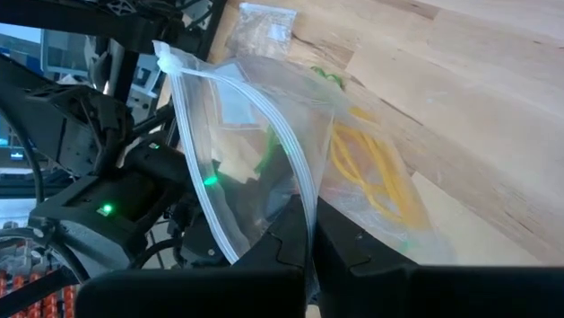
Which of the surface at column 551, row 248 and the surface at column 394, row 119 is at the front, depth-wise? Answer: The surface at column 551, row 248.
How far does the surface at column 219, row 290 sit from the surface at column 92, row 206? Answer: About 20.7 cm.
the surface at column 92, row 206 further than 9.7 cm from cam
(yes/no) Answer: Yes.
